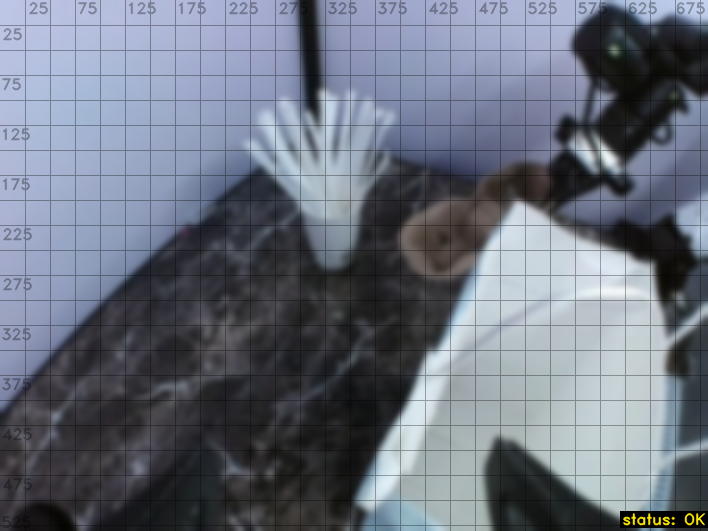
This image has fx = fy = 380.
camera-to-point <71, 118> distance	39.3cm
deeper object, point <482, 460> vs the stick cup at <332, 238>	The stick cup at <332, 238>
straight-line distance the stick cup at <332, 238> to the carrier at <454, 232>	16.0cm
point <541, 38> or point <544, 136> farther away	Point <544, 136>
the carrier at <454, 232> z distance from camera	44.6cm
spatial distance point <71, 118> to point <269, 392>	44.7cm
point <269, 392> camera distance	42.8cm
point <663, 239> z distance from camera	40.2cm
